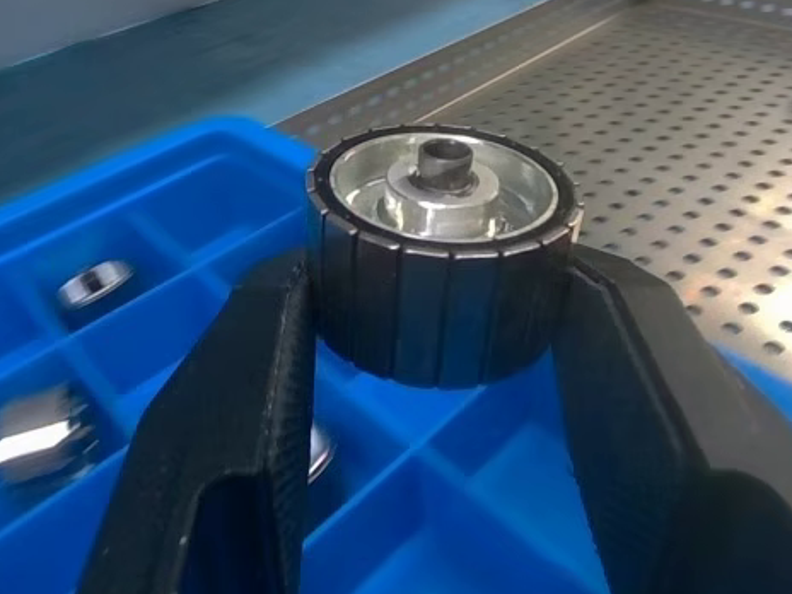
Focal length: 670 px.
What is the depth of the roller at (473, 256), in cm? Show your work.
True size ≈ 3.1 cm
Endpoints: (313, 256), (565, 256)
Size in pixels = 565 - 313 = 252 px
Distance = focal length · true size / size in pixels = 670 · 3.1 / 252 = 8.2 cm
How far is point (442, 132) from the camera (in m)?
0.101
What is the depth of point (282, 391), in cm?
6.7
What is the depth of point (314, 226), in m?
0.085
